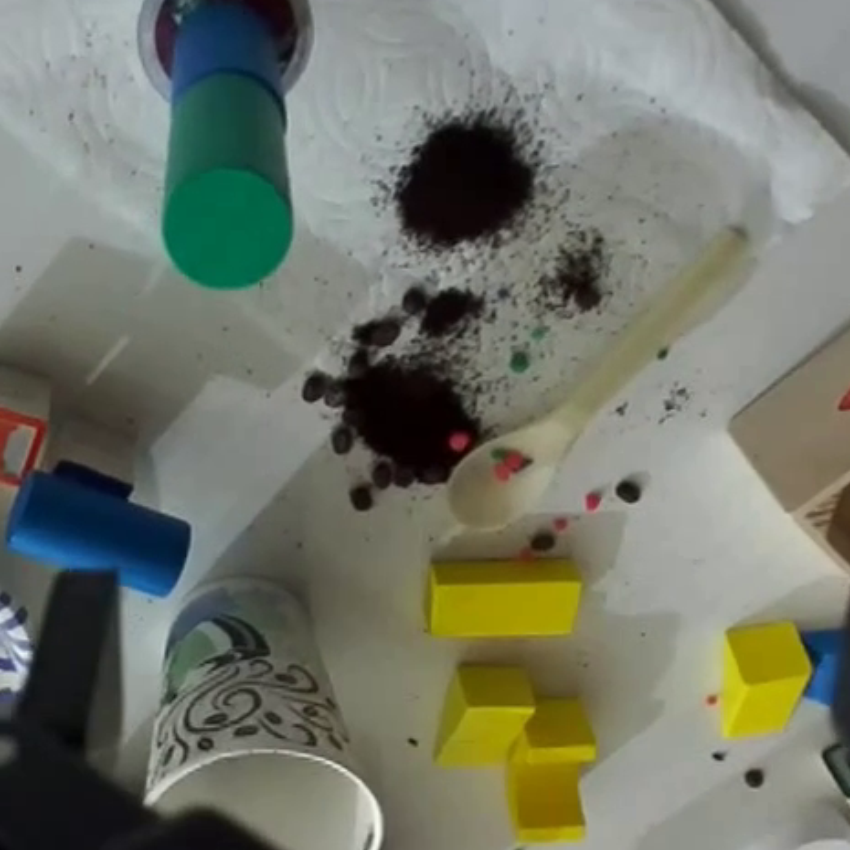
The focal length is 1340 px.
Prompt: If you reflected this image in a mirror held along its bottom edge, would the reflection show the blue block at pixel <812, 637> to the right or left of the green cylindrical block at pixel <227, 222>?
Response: right

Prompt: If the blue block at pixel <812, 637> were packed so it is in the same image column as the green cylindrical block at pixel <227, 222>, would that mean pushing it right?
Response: no

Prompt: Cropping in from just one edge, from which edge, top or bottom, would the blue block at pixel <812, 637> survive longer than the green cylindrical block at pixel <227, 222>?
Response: top

